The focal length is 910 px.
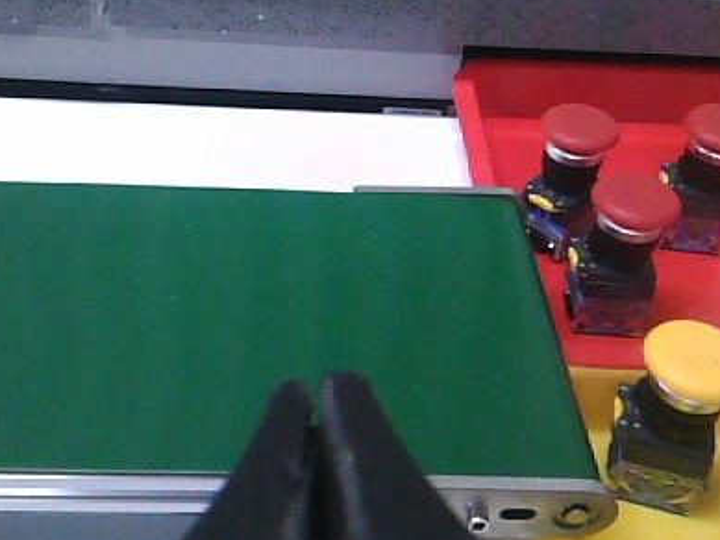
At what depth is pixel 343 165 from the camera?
54.5cm

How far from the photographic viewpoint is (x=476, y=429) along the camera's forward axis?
322 mm

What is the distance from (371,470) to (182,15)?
18.96 inches

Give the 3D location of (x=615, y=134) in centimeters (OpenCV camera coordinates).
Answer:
(12.4, -6.6, 44.8)

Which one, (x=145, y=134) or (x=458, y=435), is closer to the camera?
(x=458, y=435)

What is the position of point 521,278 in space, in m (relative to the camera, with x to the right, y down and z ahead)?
(0.066, 0.003, 0.380)

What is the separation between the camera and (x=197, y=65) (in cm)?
56.9

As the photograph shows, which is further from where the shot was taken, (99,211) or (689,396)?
(99,211)

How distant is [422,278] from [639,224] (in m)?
0.100

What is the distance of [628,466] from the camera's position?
373mm

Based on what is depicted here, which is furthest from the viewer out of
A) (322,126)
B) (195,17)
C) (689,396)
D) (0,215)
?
(322,126)

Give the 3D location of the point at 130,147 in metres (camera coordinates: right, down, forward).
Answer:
(-0.139, -0.074, 0.543)

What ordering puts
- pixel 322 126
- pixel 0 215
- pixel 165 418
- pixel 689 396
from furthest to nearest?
pixel 322 126, pixel 0 215, pixel 689 396, pixel 165 418

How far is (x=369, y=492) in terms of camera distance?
8.6cm

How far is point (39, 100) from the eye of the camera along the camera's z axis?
573 millimetres

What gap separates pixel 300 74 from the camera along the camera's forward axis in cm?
57.6

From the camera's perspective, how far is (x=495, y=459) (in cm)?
31.3

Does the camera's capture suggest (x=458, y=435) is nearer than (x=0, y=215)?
Yes

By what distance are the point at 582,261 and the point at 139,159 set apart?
0.863 feet

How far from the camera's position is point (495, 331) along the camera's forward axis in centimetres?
35.6

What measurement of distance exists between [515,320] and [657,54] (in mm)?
288

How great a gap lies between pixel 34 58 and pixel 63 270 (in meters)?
0.255

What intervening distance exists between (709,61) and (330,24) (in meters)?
0.238
